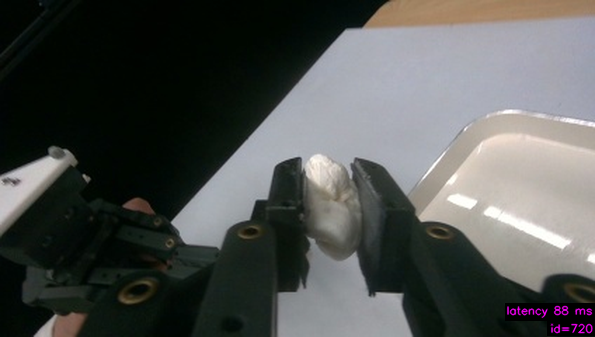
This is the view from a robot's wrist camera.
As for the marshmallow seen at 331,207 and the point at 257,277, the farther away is the marshmallow seen at 331,207.
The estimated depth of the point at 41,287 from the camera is 17.1 cm.
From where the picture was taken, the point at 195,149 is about 85.4 cm away.
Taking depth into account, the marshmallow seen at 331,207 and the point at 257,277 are 3.8 cm apart.
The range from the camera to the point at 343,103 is 38.6 cm.
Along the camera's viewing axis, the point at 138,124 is 79.5 cm out.
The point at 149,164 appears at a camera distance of 84.4 cm.
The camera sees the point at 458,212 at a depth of 21.7 cm.
